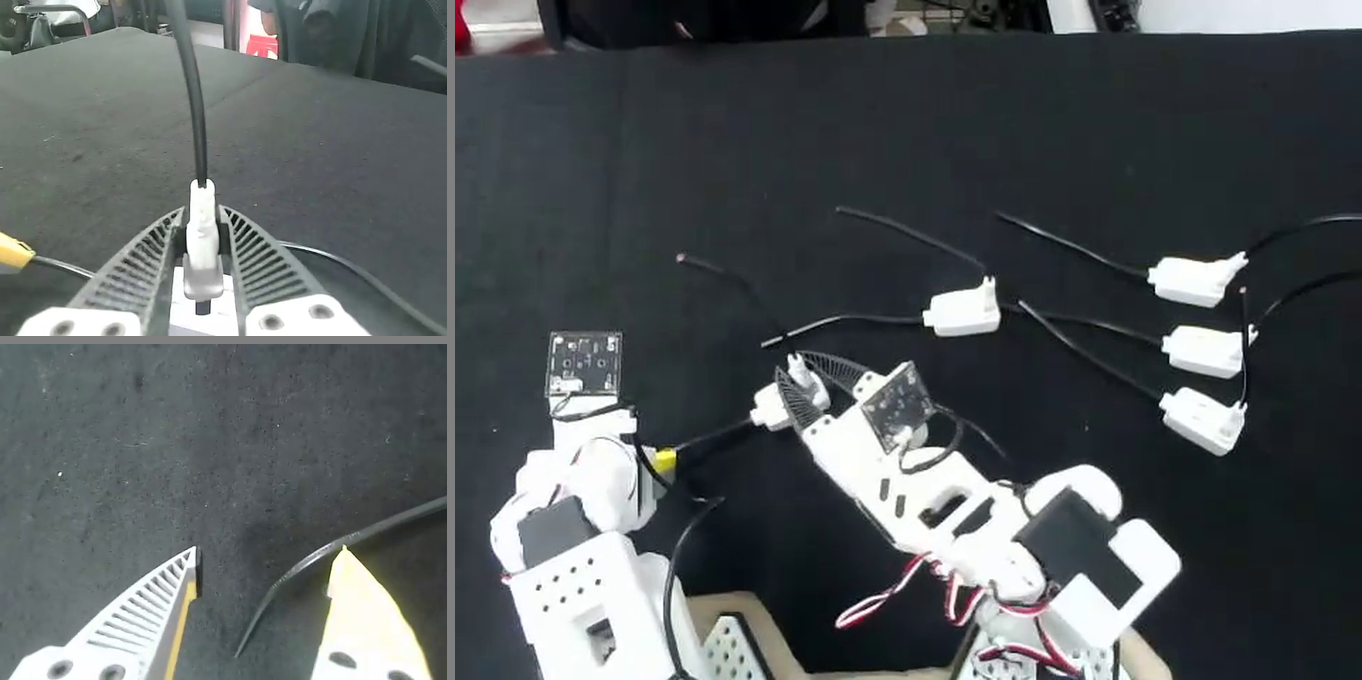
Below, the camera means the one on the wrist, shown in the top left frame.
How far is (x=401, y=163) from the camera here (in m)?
0.251

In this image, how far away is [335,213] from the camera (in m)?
0.210

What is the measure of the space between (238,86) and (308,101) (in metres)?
0.082

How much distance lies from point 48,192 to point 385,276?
225 mm

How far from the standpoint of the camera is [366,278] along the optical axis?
172 millimetres

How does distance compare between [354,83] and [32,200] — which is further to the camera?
[354,83]

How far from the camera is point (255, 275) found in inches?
3.55

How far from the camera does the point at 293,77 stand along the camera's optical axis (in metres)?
0.382

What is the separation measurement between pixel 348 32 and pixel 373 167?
1.015 ft

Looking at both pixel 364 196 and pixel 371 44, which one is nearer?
pixel 364 196

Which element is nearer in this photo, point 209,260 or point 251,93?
point 209,260

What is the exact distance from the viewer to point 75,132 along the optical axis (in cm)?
29.2

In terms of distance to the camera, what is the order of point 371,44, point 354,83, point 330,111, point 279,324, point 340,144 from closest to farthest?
1. point 279,324
2. point 340,144
3. point 330,111
4. point 354,83
5. point 371,44

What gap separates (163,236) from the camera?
0.364 ft

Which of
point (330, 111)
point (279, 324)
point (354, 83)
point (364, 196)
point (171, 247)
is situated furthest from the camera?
point (354, 83)

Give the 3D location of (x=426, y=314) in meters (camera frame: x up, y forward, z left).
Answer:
(-0.075, 0.156, -0.102)

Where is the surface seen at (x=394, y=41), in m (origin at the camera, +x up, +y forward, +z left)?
(0.197, 0.517, -0.285)

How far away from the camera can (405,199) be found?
0.219 m

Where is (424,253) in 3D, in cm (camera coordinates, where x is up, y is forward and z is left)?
(-5.2, 18.5, -11.9)

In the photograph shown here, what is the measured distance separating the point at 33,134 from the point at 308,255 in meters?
0.259

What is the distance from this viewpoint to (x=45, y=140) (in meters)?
0.284

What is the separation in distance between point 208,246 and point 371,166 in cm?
18.1

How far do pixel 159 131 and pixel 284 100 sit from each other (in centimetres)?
13.7
